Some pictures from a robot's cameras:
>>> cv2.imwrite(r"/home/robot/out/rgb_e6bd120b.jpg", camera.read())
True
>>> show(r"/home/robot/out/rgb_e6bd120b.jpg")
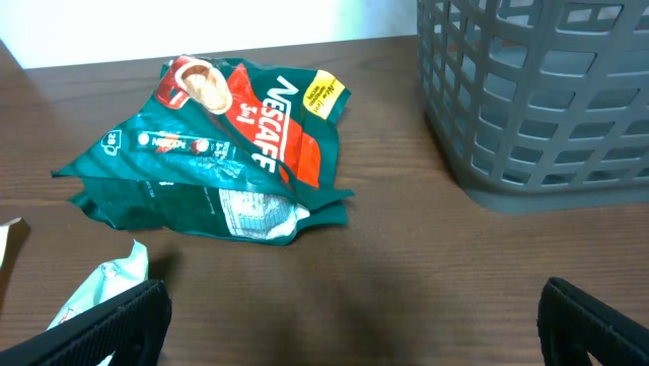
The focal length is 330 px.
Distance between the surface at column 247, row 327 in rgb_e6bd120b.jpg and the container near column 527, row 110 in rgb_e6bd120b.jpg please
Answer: 22.9 centimeters
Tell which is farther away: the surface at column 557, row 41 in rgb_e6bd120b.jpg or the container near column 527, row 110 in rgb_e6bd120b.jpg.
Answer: the container near column 527, row 110 in rgb_e6bd120b.jpg
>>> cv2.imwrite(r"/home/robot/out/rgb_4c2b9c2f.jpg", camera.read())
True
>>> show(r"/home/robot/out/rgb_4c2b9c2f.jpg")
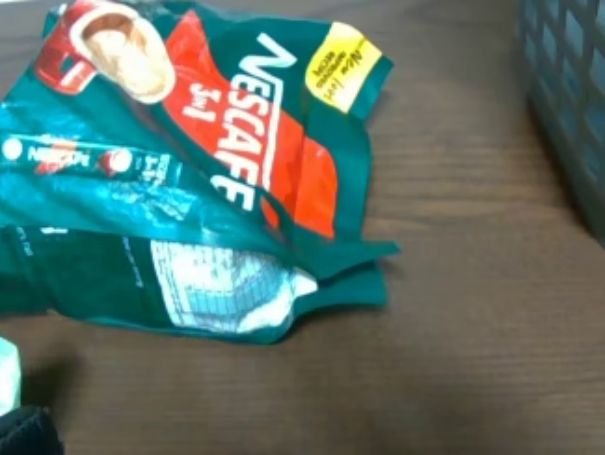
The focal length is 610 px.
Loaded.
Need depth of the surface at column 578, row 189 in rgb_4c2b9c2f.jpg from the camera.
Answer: 29.7 centimeters
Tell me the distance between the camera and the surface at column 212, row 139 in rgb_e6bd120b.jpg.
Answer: 23.9 centimeters
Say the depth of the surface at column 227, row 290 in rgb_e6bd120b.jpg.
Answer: 25.3 centimeters
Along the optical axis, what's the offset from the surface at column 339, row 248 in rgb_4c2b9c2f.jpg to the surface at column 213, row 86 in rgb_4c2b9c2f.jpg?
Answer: 4.5 centimeters
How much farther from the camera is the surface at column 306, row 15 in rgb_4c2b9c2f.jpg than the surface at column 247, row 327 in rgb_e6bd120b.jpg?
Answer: 28.9 centimeters
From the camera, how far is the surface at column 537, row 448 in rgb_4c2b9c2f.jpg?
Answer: 22.8 centimeters
